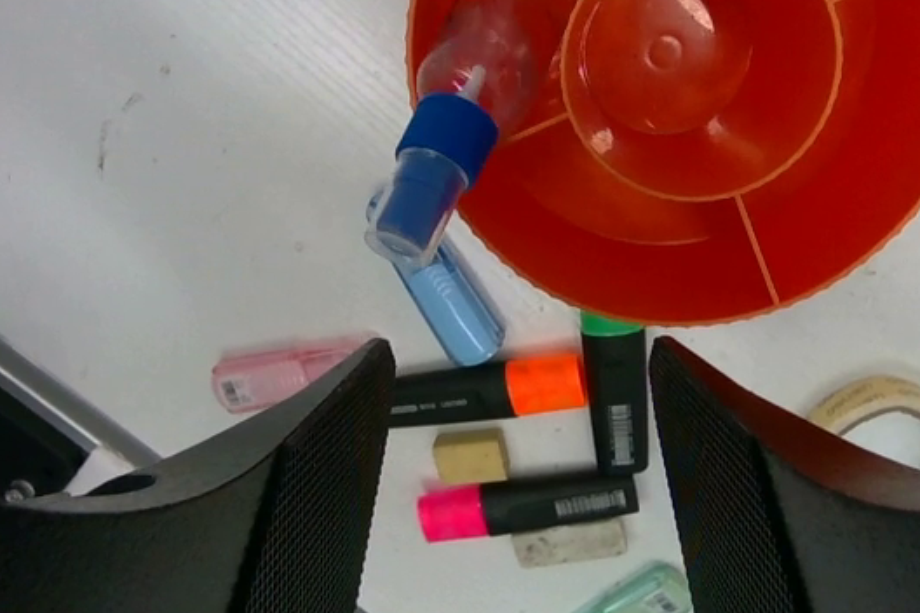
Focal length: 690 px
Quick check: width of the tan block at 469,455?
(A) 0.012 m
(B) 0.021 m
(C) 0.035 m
(C)
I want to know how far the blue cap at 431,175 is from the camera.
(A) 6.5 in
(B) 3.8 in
(A)
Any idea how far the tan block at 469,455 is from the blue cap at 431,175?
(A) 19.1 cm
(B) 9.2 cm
(A)
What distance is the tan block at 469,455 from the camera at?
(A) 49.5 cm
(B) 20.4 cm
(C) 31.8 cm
(C)
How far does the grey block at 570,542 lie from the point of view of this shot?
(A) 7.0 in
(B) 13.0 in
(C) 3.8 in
(B)
